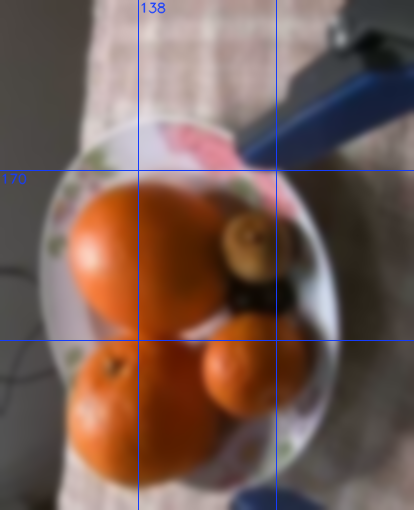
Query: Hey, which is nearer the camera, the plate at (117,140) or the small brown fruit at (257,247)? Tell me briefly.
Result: The small brown fruit is closer to the camera.
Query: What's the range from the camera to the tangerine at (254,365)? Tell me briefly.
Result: About 167 millimetres.
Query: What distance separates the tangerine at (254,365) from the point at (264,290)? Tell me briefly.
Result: roughly 35 millimetres
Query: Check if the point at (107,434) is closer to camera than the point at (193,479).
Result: Yes.
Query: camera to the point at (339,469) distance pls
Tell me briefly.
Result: Looks like 205 millimetres.
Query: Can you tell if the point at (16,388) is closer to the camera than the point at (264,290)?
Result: No.
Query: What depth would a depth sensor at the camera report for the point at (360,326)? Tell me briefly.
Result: That's 196 millimetres.
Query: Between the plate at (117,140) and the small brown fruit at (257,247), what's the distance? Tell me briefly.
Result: Around 95 millimetres, point to point.
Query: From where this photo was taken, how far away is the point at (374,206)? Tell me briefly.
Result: Approximately 187 millimetres.
